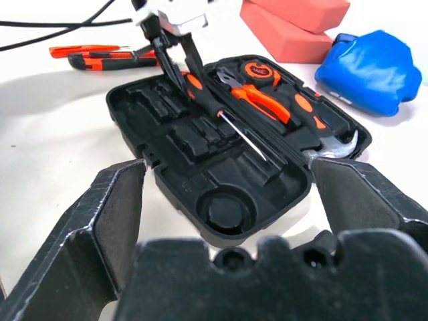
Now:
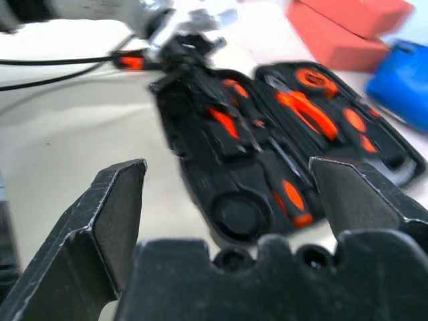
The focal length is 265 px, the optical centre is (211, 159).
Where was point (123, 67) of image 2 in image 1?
[84, 68]
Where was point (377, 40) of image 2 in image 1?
[323, 34]
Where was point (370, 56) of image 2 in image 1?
[316, 48]
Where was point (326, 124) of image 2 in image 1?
[280, 110]
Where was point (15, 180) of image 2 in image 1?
out of view
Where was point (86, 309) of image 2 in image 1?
on the gripper
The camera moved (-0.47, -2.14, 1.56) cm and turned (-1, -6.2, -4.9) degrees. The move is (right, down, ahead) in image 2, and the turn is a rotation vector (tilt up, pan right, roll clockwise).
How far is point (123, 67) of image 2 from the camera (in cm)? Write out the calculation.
Match in image 1: (84, 68)
Lens distortion: small
Without the rotation = (84, 68) rotated by (1, 6.2, 4.9) degrees = (125, 58)
Shift in y = 58 - 67 = -9 px, too small to triangulate
Estimated depth: about 36.0 cm
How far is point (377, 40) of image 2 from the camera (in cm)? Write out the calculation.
Match in image 1: (323, 34)
Lens distortion: small
Without the rotation = (323, 34) rotated by (1, 6.2, 4.9) degrees = (371, 33)
Shift in y = 33 - 40 = -7 px, too small to triangulate
Estimated depth: about 45.4 cm
